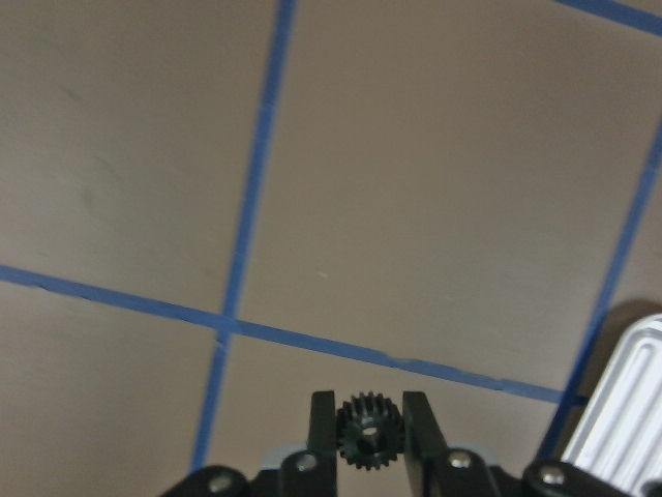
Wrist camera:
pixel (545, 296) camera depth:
0.314 metres
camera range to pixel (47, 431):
0.322 metres
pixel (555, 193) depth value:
0.298 metres
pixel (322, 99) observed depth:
0.277 metres
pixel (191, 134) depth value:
0.279 metres
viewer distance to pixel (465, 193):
0.295 metres
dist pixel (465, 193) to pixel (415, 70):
0.078 metres
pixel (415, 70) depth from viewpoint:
0.276 metres
